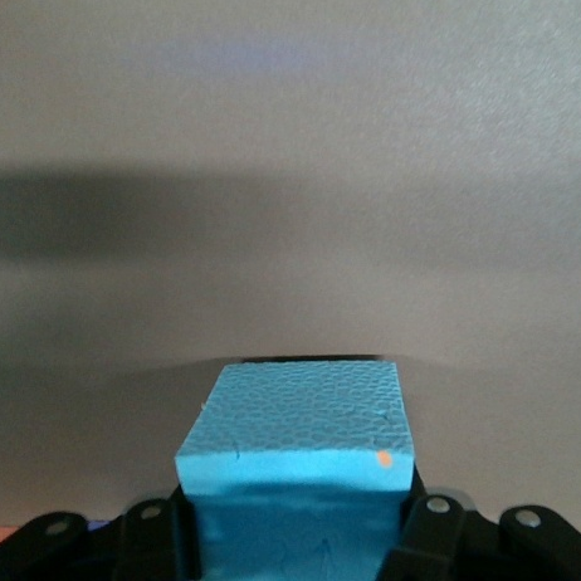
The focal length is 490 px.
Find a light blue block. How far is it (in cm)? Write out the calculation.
Position in the image: (296, 458)
Edge pixels: (177, 470), (413, 470)
Span in pixels = 413 − 177 = 236 px
Physical span ≈ 5.6 cm
Distance from the camera = focal length × physical span ÷ span in pixels = 490 × 5.6 ÷ 236 = 11.6 cm
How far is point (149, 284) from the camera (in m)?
0.171
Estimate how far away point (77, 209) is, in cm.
16.4
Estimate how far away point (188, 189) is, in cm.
16.2
